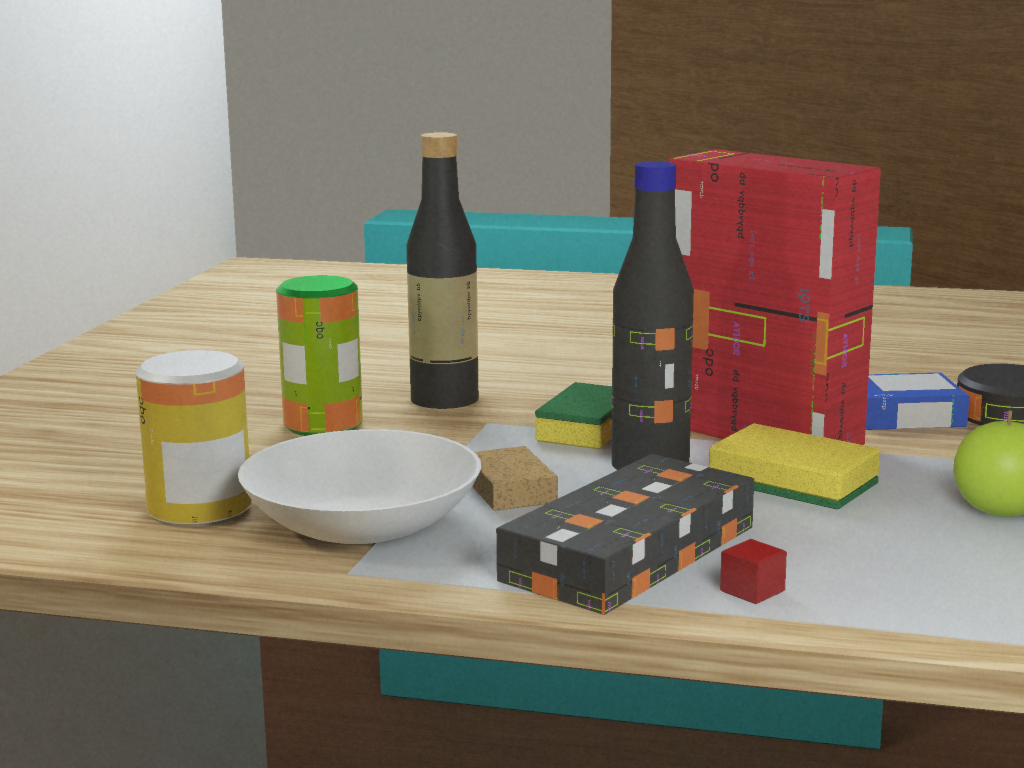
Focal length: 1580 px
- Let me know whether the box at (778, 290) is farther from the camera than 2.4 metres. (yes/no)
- No.
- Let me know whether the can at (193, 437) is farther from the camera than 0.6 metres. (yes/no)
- Yes.
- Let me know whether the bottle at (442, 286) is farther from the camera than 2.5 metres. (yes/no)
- No.
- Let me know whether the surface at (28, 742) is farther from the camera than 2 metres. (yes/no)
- No.
